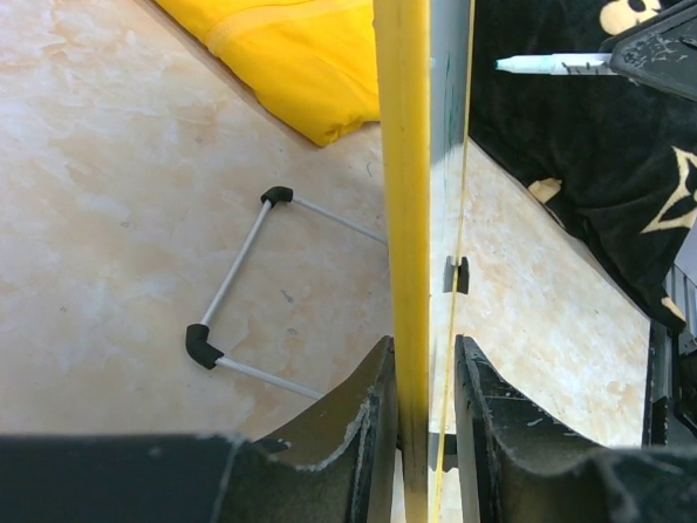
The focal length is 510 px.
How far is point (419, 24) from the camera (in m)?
0.07
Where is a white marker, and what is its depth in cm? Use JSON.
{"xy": [580, 63], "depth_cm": 25.6}
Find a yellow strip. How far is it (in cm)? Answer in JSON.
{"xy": [404, 108], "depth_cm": 7.5}
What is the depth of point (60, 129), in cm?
29.4
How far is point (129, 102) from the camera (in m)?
0.34
